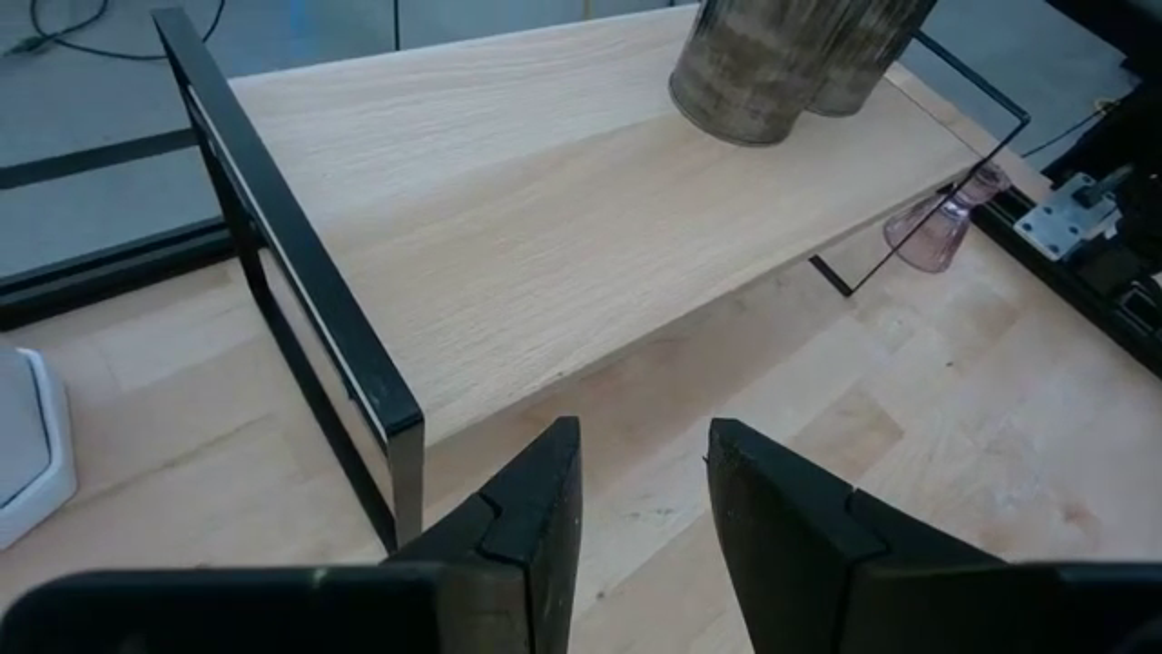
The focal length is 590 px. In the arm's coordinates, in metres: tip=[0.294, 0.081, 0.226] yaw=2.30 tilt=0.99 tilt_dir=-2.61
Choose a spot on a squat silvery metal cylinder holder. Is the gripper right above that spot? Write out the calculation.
Squat silvery metal cylinder holder: pixel (748, 73)
Going straight down, the gripper lands at: (474, 629)
Error right in the image ~ 0.085 m
Error up in the image ~ 0.224 m
Image right, in the arm's axes = (cos(yaw), sin(yaw)) = (cos(2.30), sin(2.30)) = (-0.666, 0.746)
Image up, in the arm's axes = (-sin(yaw), cos(yaw)) = (-0.746, -0.666)
Move = error right * image right + error up * image up = 0.085 * (-0.666, 0.746) + 0.224 * (-0.746, -0.666) = (-0.224, -0.086) m
Goal = tip + move = (0.294, 0.081) + (-0.224, -0.086) = (0.070, -0.005) m
Length of the move = sqrt((-0.224)**2 + (-0.086)**2) = 0.240 m
Lined up (within 0.02 m)? 0.240 >= 0.02, so no
